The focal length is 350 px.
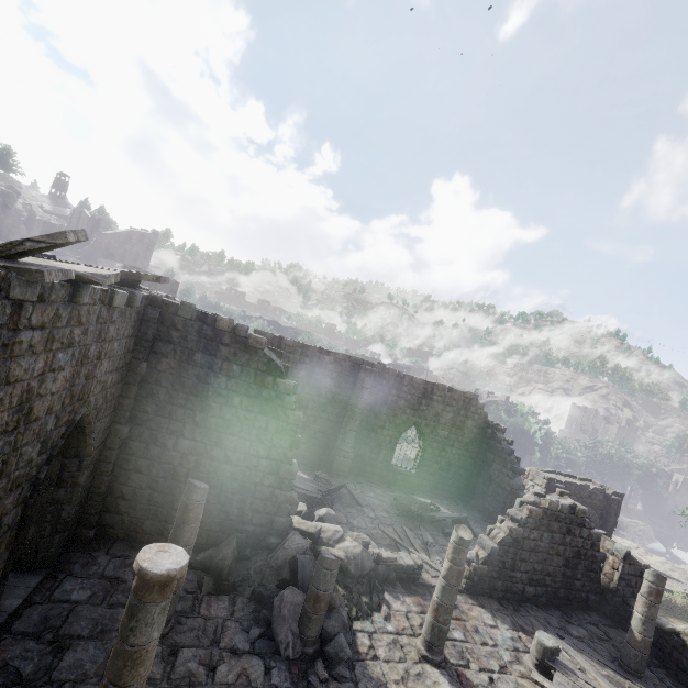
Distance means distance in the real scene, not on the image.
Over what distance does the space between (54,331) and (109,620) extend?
6.43m

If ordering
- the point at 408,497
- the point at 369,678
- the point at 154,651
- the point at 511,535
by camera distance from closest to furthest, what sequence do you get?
the point at 154,651 → the point at 369,678 → the point at 511,535 → the point at 408,497

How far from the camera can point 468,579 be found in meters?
12.4

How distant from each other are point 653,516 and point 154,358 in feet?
329

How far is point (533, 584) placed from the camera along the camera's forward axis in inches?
516

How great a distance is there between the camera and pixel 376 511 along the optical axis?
1714cm

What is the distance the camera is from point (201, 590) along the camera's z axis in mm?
9049

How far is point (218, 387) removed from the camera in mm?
10416

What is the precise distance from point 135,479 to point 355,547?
6.99 metres

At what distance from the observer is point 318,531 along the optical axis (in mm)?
11385

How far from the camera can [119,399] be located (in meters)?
9.52

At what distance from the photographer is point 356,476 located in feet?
70.0

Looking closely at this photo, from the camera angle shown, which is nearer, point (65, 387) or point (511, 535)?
point (65, 387)

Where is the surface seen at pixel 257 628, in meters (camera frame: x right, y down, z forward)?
(-2.07, 6.85, 8.40)

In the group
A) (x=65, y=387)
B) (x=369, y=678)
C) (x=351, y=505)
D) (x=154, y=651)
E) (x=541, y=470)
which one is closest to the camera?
(x=154, y=651)

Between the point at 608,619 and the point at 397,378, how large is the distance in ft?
45.2

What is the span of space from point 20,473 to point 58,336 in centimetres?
244

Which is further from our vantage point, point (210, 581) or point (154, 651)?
point (210, 581)

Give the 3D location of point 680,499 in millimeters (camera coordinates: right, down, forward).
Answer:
(69240, 32151, 71707)

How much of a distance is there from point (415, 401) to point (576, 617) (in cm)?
1199

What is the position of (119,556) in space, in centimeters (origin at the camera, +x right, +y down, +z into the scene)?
(-601, 571, 938)

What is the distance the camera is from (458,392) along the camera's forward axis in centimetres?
2279
